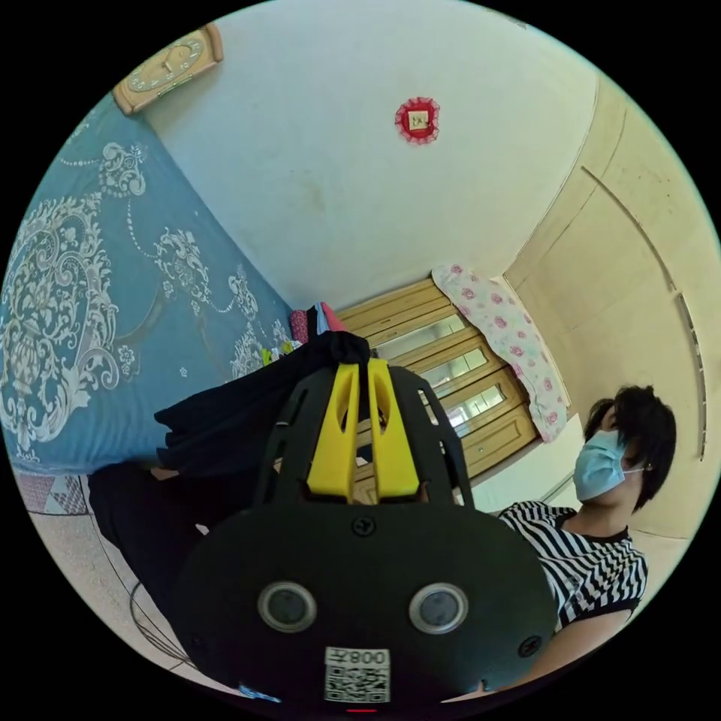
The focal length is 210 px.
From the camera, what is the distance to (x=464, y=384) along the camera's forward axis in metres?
2.066

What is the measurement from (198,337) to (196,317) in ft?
0.275

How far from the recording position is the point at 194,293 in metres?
0.624

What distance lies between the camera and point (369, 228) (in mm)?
1470

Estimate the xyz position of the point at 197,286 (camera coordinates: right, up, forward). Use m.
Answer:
(-0.660, 0.314, 0.647)

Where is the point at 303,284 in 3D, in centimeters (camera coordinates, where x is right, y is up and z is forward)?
(-53.8, 73.8, 179.2)

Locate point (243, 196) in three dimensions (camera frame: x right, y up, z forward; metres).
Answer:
(-0.682, 0.965, 0.850)

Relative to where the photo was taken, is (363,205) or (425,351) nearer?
(363,205)

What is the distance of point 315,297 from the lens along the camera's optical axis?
6.698 ft

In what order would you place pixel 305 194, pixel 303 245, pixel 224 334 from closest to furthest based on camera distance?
pixel 224 334
pixel 305 194
pixel 303 245

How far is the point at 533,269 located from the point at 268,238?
3.460 m

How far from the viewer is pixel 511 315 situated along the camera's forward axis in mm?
2056

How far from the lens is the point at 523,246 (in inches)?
90.68

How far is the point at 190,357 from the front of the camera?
52.5 centimetres

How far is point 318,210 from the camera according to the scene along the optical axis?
1169 mm

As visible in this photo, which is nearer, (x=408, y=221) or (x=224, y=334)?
(x=224, y=334)

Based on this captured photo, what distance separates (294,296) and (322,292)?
28.9cm

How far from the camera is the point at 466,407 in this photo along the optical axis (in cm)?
205.6

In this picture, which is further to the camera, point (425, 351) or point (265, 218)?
point (425, 351)

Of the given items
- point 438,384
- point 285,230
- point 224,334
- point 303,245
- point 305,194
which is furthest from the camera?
point 438,384

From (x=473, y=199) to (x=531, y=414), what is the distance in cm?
225.5

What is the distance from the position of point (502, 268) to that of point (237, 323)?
370.0 cm

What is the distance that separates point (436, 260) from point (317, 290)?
1368 millimetres
